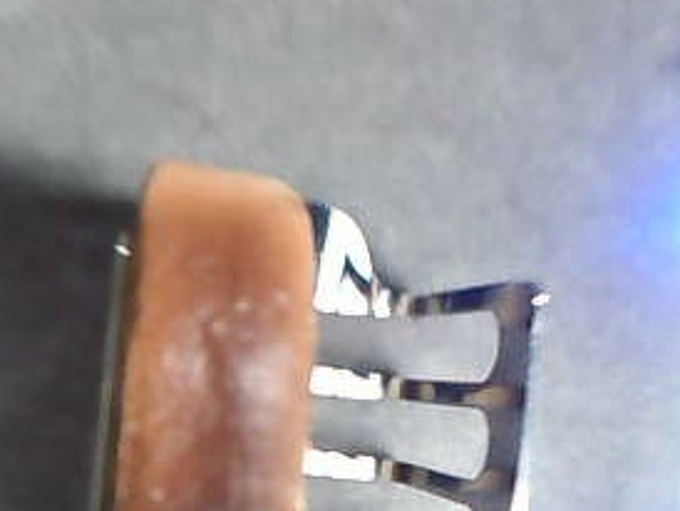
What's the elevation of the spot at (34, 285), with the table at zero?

0.0 centimeters.

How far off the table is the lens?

26.2 centimeters.

